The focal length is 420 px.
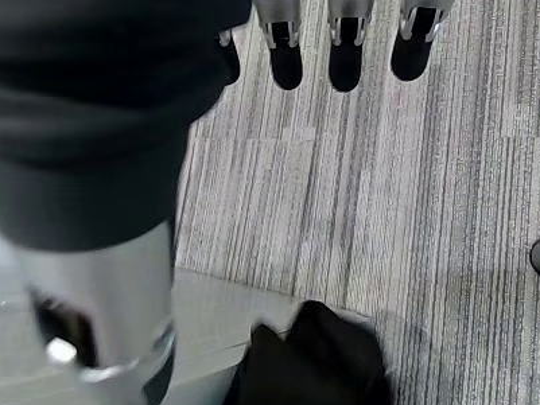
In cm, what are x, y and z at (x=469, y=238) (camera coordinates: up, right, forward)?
(-5.2, 28.6, 59.6)

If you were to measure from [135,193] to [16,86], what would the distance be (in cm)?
2.1

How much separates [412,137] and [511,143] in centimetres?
13.9

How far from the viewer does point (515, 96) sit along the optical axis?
1.920 feet

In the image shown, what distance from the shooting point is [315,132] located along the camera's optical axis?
2.415ft

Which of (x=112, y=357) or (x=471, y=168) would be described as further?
(x=471, y=168)

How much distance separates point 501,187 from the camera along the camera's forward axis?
0.58 m

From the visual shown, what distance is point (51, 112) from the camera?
0.05 m

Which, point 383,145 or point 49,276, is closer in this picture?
point 49,276

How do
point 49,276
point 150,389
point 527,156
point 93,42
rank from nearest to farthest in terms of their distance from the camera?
point 93,42 → point 49,276 → point 150,389 → point 527,156

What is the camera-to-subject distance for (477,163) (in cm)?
60.1

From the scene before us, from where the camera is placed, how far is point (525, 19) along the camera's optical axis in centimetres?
58.8

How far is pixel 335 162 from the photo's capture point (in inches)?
28.00

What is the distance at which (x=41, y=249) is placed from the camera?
0.07 meters

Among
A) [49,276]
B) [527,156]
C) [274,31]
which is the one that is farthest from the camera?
[527,156]

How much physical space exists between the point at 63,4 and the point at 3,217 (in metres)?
0.03

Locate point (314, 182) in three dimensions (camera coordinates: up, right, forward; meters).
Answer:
(0.035, 0.077, 0.726)

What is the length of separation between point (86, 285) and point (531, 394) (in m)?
0.64

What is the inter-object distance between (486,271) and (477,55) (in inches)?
12.62

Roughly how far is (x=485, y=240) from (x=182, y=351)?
44.5cm

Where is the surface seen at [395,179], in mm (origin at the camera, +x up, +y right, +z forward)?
(37, 198, 659)

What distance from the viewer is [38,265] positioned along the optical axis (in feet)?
0.23

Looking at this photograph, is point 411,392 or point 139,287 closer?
point 139,287
